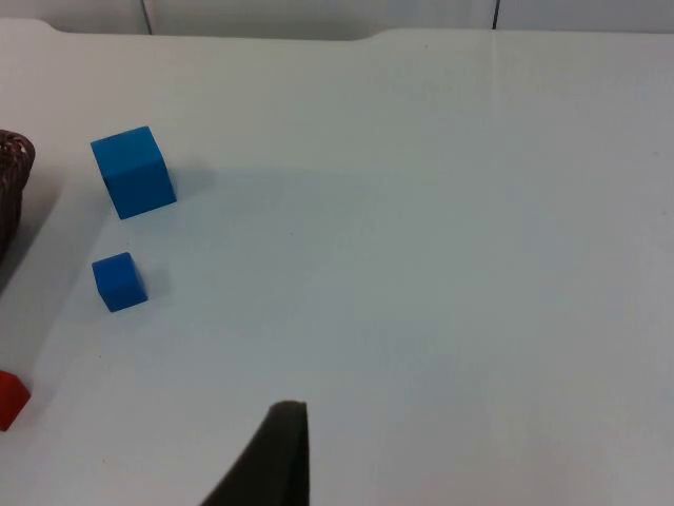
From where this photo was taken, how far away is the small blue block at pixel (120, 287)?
46.8 cm
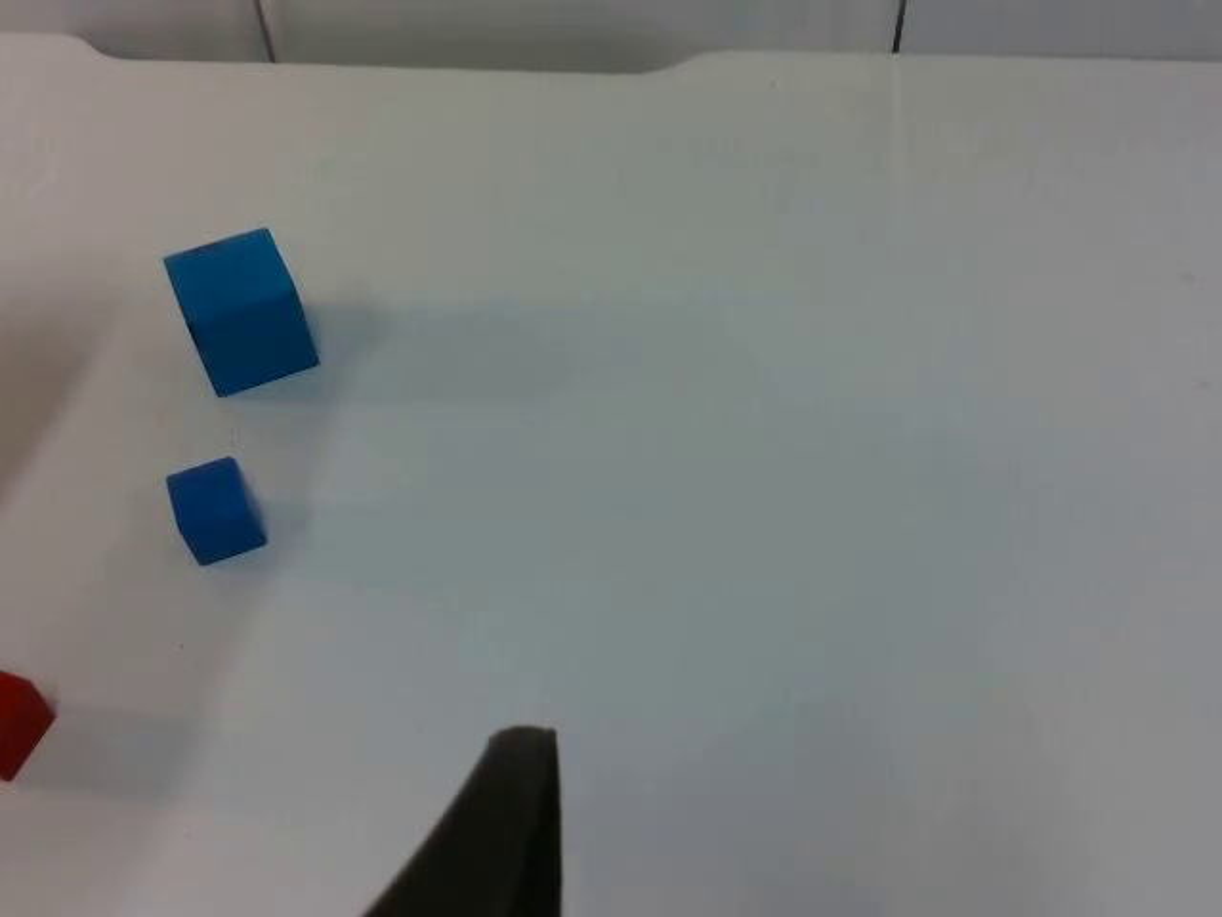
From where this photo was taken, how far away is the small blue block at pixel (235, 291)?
51.6 cm
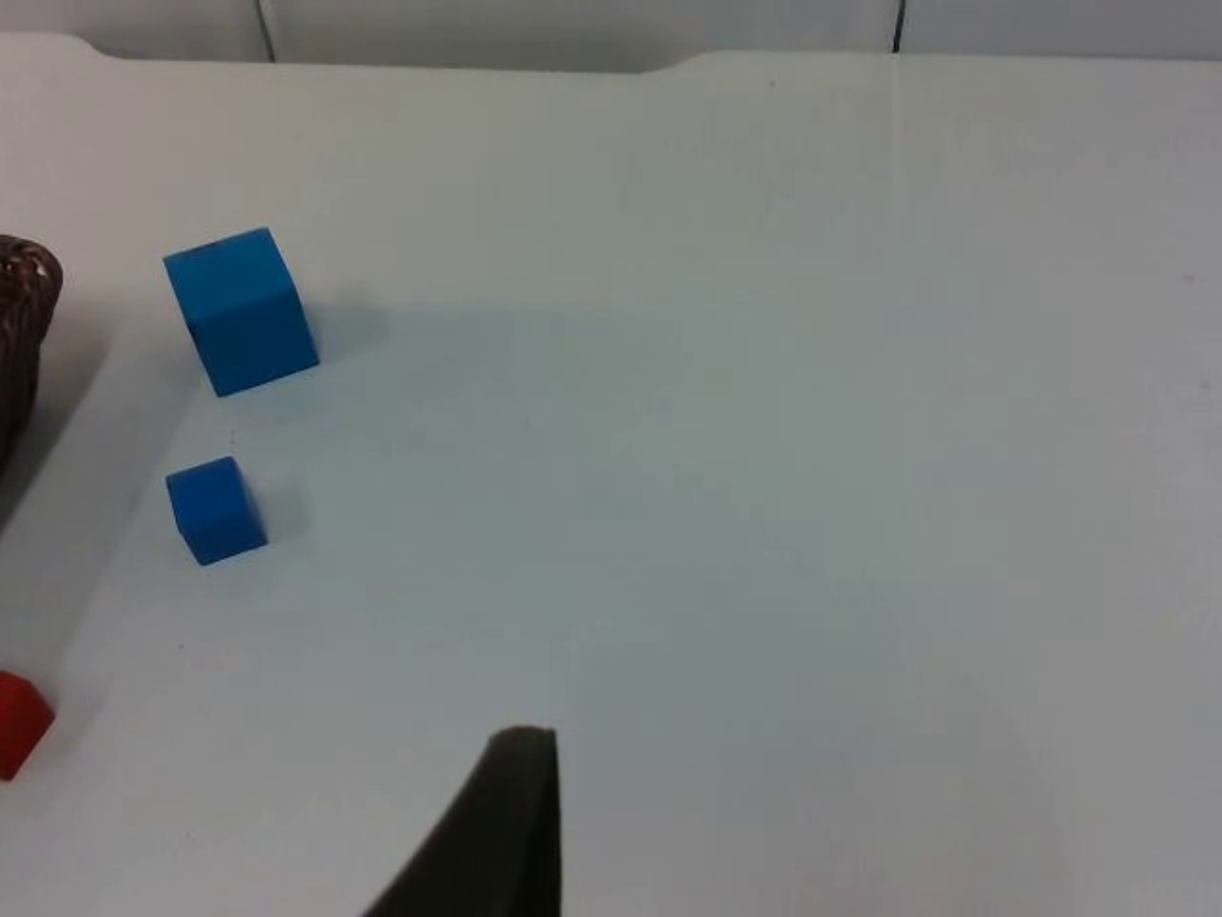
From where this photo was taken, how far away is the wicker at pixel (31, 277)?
48.8 cm
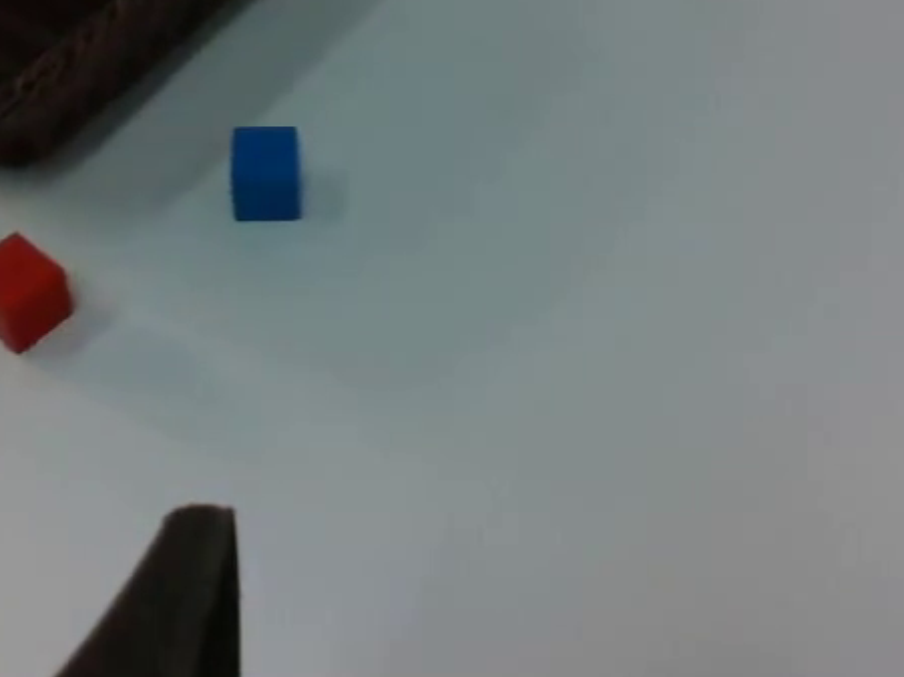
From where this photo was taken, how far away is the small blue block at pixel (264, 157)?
50.2 cm
